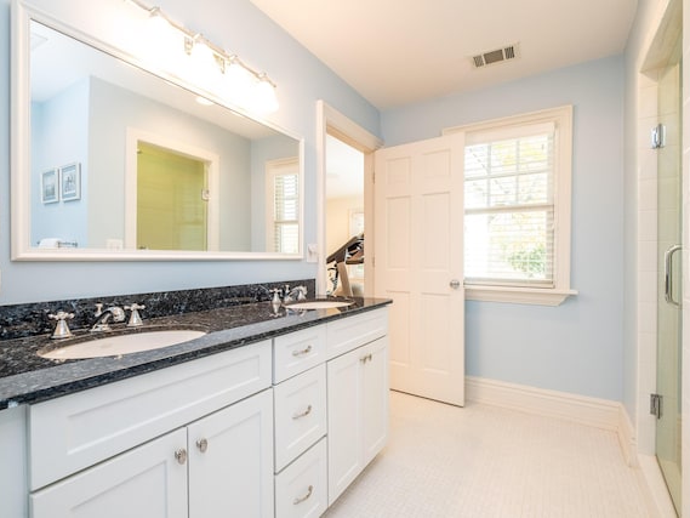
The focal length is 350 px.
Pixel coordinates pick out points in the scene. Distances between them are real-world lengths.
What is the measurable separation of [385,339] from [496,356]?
1.30m

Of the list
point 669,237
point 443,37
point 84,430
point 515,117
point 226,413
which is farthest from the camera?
point 515,117

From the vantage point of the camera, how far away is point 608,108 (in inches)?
93.3

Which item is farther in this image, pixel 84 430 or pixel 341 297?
pixel 341 297

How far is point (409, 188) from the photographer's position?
293 cm

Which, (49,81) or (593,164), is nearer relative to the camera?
(49,81)

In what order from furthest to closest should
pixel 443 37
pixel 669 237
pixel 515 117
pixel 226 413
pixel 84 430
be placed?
pixel 515 117, pixel 443 37, pixel 669 237, pixel 226 413, pixel 84 430

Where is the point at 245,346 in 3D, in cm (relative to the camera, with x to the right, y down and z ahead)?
(-31, 27, 109)

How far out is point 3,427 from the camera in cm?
62

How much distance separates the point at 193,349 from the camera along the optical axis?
2.96 ft

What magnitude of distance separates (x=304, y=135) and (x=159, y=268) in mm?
1267

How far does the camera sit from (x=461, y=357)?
267cm

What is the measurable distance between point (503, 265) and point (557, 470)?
140cm

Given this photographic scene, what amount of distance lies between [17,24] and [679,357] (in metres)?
2.63

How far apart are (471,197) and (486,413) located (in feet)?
5.52

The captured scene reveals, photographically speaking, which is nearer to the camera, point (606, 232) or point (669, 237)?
point (669, 237)

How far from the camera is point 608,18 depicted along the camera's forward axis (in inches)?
77.6

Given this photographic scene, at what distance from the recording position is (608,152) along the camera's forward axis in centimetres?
238

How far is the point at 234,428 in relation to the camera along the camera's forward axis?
41.3 inches

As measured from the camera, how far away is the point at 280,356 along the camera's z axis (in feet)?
4.02

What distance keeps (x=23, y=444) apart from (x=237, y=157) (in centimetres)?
145

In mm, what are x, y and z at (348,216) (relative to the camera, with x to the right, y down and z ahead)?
(82, -900, 7398)

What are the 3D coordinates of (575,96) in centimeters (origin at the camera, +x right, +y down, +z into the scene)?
(164, -116, 247)
